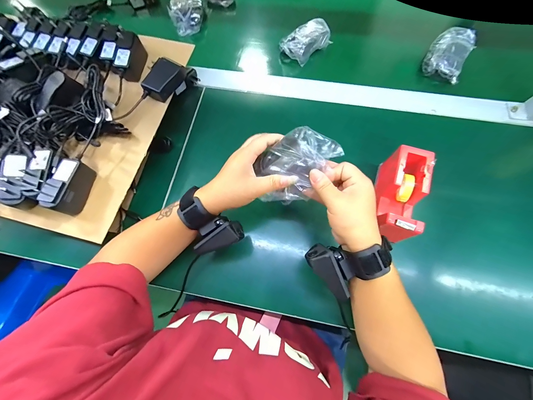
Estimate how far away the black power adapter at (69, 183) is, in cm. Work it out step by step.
Edge pixels: (79, 160), (55, 211)
True size ≈ 7.9 cm
Apparent size = √((79 − 55)² + (211 − 160)²) = 56 px
Focal length ≈ 230 px
Depth = focal length × true size / apparent size = 230 × 7.9 / 56 = 32.4 cm
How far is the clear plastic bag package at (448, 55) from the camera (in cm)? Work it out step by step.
Edge pixels: (464, 27), (438, 76)
True size ≈ 11.3 cm
Apparent size = √((464 − 438)² + (76 − 27)²) = 55 px
Depth = focal length × true size / apparent size = 230 × 11.3 / 55 = 47.3 cm
